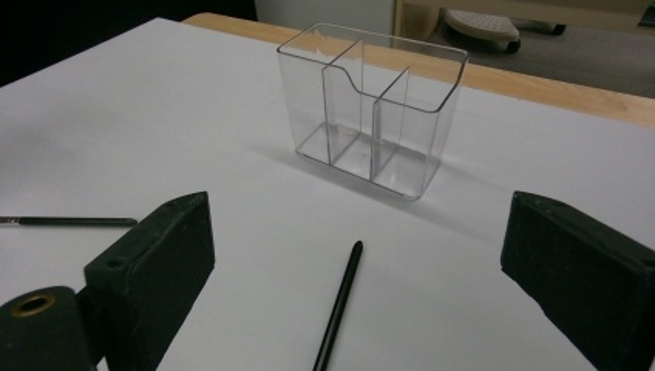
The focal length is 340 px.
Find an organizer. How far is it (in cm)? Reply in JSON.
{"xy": [371, 82], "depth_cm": 28.8}
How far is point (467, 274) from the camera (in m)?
0.225
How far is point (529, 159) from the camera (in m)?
0.297
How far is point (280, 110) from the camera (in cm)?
37.5
